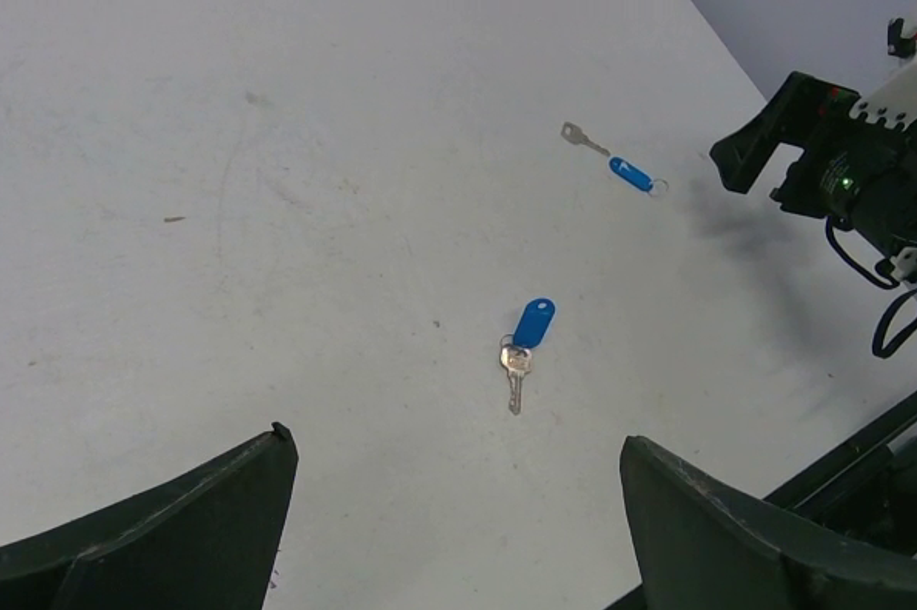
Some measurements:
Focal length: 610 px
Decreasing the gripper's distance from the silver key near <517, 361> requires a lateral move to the right.
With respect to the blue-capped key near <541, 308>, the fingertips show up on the left side of the frame.
